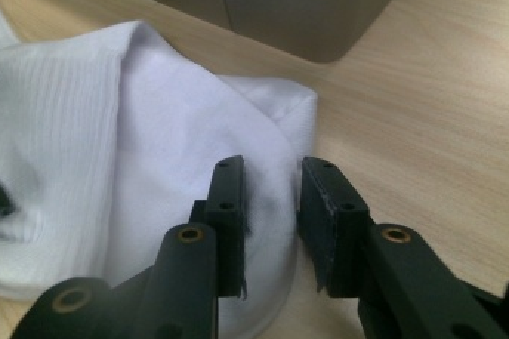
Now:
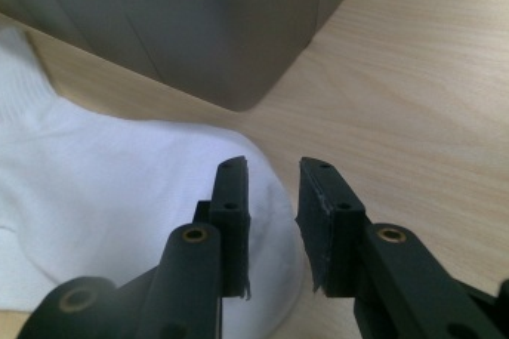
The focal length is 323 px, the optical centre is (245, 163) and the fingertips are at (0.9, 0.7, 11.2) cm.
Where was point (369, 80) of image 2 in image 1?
[475, 35]
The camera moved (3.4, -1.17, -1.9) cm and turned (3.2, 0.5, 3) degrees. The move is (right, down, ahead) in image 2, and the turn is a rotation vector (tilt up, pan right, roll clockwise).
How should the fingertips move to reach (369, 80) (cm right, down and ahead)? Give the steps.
In image 1: (475, 35)
Lens distortion: small
Without the rotation = (475, 35) rotated by (-3.2, -0.5, -3) degrees = (460, 45)
Disparity in x = 460 − 369 = 91 px
Pixels from centre = 460 − 245 = 215 px
Depth = (focal length × move right − pixels from centre × move ahead) ÷ disparity = (323 × 3.4 − 215 × (-1.9)) ÷ 91 = (1098.2 − (-408.5)) ÷ 91 = 1506.7 ÷ 91 = 16.6 cm
Right of the camera = (x − centre x) × depth ÷ focal length = (369 − 245) × 16.6 ÷ 323 = 6.4 cm
Down from the camera = (y − centre y) × depth ÷ focal length = (80 − 163) × 16.6 ÷ 323 = -4.3 cm
Offset = (right, down, depth) − fingertips = (6.4, -4.3, 16.6) − (0.9, 0.7, 11.2) = (5.5, -5.0, 5.4) cm
Between the fingers? no
